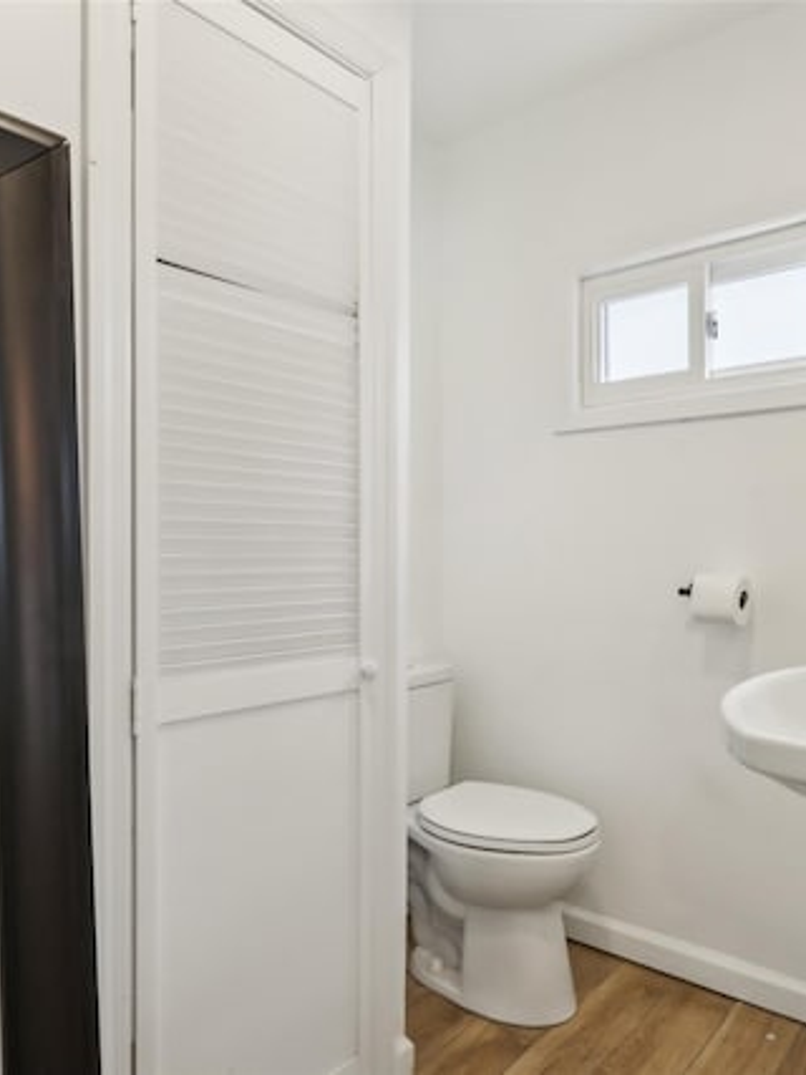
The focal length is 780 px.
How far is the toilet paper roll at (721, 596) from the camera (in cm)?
189.9
